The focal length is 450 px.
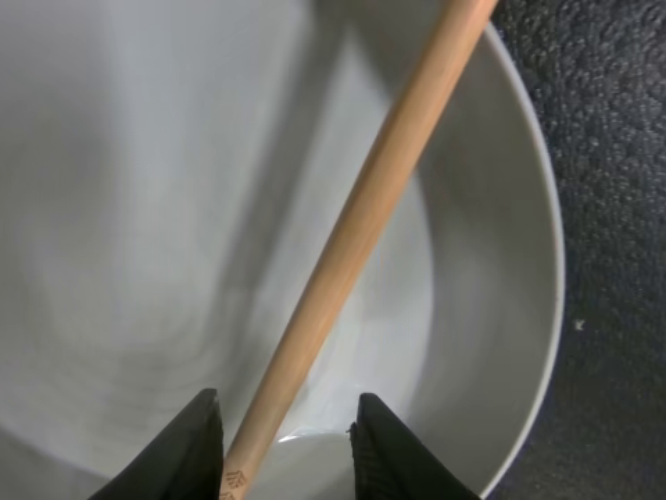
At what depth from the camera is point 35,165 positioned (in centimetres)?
10.6

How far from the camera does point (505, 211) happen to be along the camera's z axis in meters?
0.09

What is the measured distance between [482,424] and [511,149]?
0.204 feet

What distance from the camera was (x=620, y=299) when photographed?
0.360 ft

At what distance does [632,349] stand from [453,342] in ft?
0.14

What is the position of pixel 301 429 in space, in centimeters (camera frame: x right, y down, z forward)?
(-0.9, 5.1, 12.6)

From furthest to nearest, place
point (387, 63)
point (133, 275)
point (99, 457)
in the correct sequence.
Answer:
1. point (99, 457)
2. point (133, 275)
3. point (387, 63)

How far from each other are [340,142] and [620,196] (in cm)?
6.1

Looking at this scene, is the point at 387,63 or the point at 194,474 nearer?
the point at 194,474

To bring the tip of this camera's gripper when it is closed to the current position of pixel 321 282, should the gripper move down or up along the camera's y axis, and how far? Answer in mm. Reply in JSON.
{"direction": "up", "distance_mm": 28}

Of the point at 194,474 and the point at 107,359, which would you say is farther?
the point at 107,359

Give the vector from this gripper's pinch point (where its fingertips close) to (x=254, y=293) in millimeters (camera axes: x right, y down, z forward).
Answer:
(-10, -23, 20)

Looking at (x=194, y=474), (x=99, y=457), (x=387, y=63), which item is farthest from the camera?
(x=99, y=457)

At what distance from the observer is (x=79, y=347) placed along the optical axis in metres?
0.12

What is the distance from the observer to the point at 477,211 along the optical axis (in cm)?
9.6

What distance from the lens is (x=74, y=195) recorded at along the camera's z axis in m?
0.11

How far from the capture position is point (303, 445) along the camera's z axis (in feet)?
0.42

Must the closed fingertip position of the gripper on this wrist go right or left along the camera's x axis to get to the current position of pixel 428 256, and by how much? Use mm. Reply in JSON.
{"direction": "right", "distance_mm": 32}

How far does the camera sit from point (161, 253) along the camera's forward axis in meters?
0.11

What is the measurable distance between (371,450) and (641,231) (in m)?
0.08

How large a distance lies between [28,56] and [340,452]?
0.420ft

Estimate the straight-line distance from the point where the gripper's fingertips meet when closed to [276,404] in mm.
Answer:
7

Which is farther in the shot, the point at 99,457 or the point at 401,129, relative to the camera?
the point at 99,457

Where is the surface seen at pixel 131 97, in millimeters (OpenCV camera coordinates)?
(-46, -35, 99)

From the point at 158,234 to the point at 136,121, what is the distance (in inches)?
1.09

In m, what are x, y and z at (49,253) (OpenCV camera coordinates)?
(-0.077, 0.001, 0.114)

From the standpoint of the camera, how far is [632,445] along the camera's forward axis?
12.3 cm
